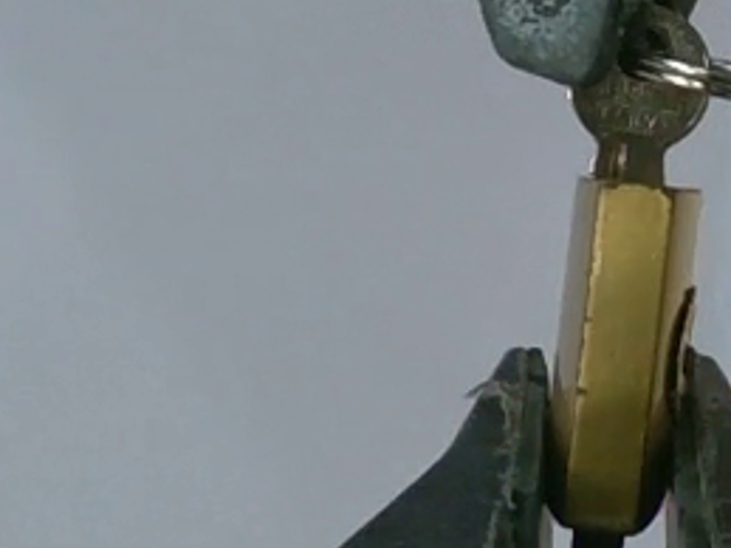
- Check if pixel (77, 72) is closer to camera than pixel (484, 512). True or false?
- false
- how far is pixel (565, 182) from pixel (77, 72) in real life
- 279 mm
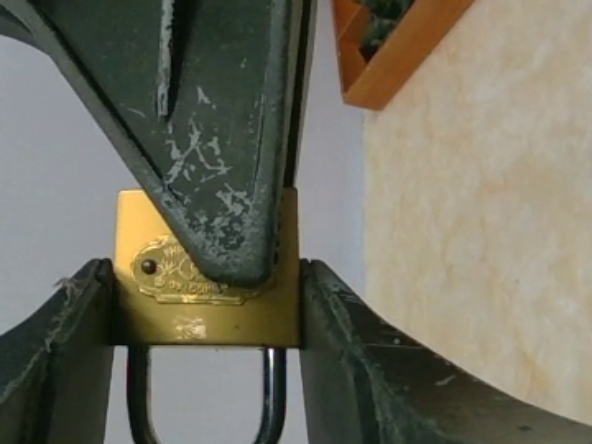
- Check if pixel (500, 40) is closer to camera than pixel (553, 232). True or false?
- false
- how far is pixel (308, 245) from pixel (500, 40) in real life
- 312 mm
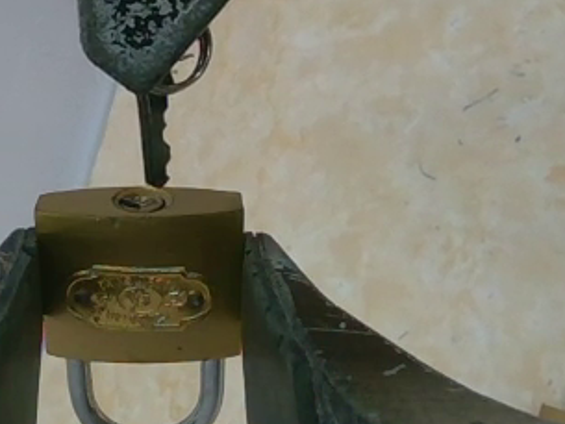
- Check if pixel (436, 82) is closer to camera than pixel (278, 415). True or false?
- false
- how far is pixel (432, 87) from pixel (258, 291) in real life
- 446 mm
